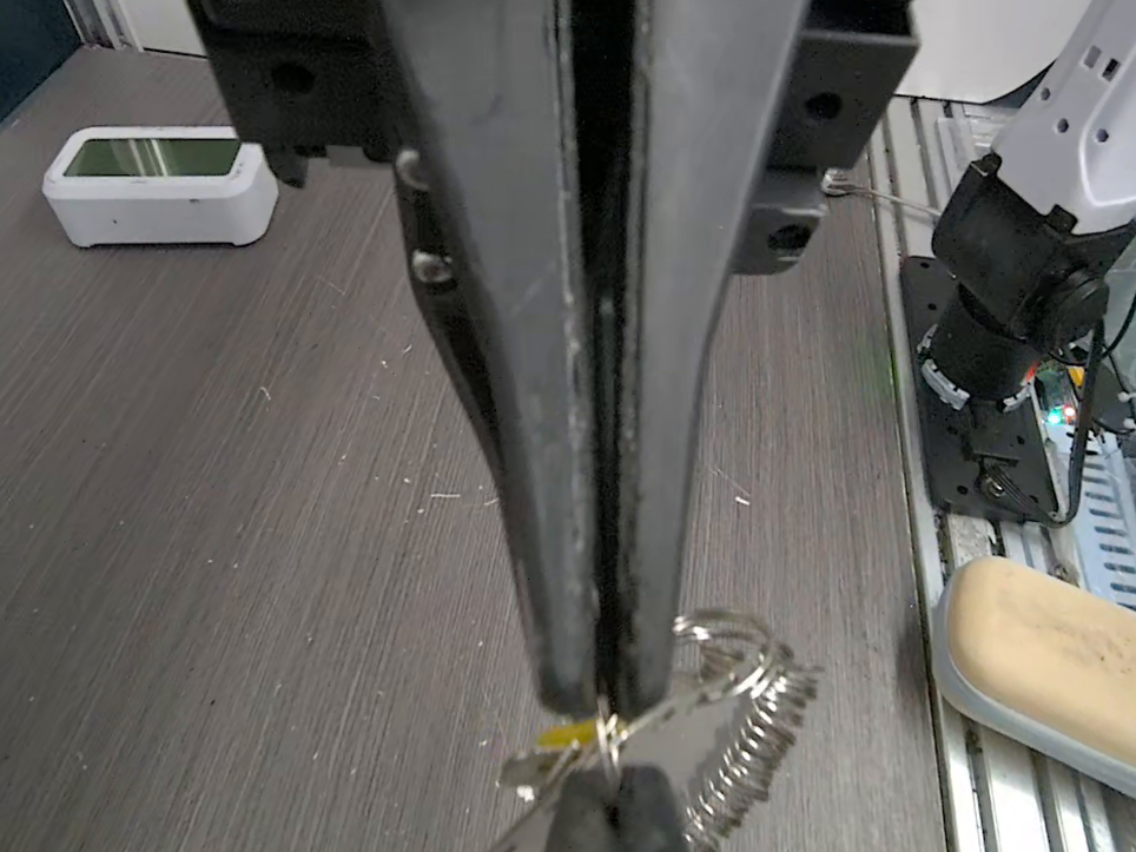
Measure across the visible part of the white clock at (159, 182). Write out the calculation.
Physical size ≈ 8.3 cm
Edges: (159, 128), (161, 244)
Size in pixels = √((161 − 159)² + (244 − 128)²) = 116 px
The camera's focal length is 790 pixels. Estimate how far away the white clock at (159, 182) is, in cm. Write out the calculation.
Depth = focal length × physical size ÷ size in pixels = 790 × 8.3 ÷ 116 = 56.5 cm
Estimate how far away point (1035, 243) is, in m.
0.39
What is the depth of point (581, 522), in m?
0.08
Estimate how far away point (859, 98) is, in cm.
12.6
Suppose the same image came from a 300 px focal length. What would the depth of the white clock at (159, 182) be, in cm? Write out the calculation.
Depth = focal length × physical size ÷ size in pixels = 300 × 8.3 ÷ 116 = 21.5 cm
